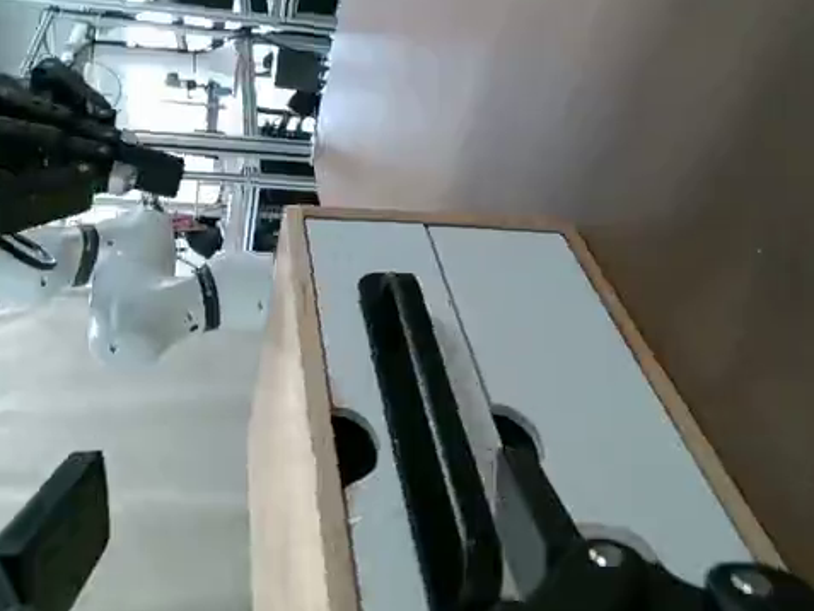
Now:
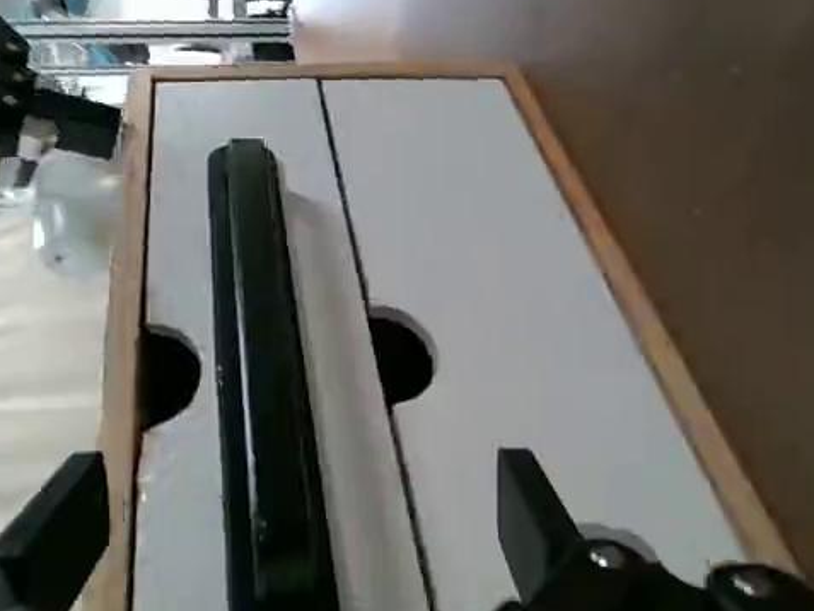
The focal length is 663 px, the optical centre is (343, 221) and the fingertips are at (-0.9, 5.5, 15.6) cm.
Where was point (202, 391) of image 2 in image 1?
[381, 459]
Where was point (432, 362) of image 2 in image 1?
[536, 445]
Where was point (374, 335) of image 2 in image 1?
[495, 421]
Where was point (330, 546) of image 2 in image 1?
[500, 554]
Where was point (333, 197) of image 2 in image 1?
[452, 319]
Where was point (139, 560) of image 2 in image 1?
[360, 576]
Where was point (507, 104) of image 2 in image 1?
[568, 256]
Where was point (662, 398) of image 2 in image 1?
[697, 468]
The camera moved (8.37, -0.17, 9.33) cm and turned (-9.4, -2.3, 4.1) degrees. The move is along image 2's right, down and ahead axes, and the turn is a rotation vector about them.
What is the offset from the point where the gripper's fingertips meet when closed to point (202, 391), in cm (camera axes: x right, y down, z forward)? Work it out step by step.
Same point in image 1: (381, 459)
Lens distortion: small
Corrected for the turn = (381, 459) rotated by (9.4, 2.3, -4.1) degrees = (418, 339)
Parallax in x = 418 − 202 = 216 px
Pixels from centre = 418 − 343 = 75 px
Depth = (focal length × move right − pixels from centre × move ahead) ÷ parallax = (663 × 8.37 − 75 × 9.33) ÷ 216 = (5549.31 − 699.75) ÷ 216 = 4849.56 ÷ 216 = 22.5 cm
Right of the camera = (x − centre x) × depth ÷ focal length = (202 − 343) × 22.5 ÷ 663 = -4.8 cm
Down from the camera = (y − centre y) × depth ÷ focal length = (391 − 221) × 22.5 ÷ 663 = 5.8 cm
From the fingertips = (right, down, depth) − fingertips = (-4.8, 5.8, 22.5) − (-0.9, 5.5, 15.6) = (-3.9, 0.3, 6.9) cm
Between the fingers? no
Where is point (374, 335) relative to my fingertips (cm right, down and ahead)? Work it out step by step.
Same point in image 1: (495, 421)
Lens distortion: small
Corrected for the turn = (495, 421) rotated by (9.4, 2.3, -4.1) degrees = (528, 297)
Parallax in x = 528 − 374 = 154 px
Pixels from centre = 528 − 343 = 185 px
Depth = (focal length × move right − pixels from centre × move ahead) ÷ parallax = (663 × 8.37 − 185 × 9.33) ÷ 154 = (5549.31 − 1726.05) ÷ 154 = 3823.26 ÷ 154 = 24.8 cm
Right of the camera = (x − centre x) × depth ÷ focal length = (374 − 343) × 24.8 ÷ 663 = 1.2 cm
Down from the camera = (y − centre y) × depth ÷ focal length = (335 − 221) × 24.8 ÷ 663 = 4.3 cm
From the fingertips = (right, down, depth) − fingertips = (1.2, 4.3, 24.8) − (-0.9, 5.5, 15.6) = (2.1, -1.2, 9.2) cm
Between the fingers? no
